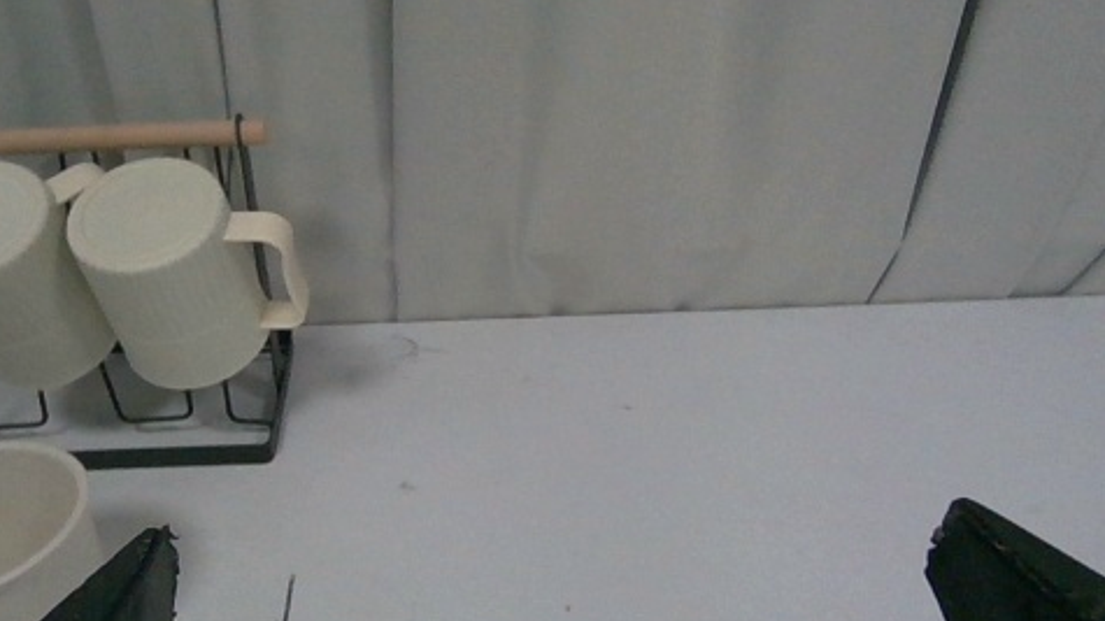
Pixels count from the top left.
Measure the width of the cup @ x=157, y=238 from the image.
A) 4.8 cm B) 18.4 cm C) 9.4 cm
C) 9.4 cm
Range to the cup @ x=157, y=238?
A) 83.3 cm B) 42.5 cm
B) 42.5 cm
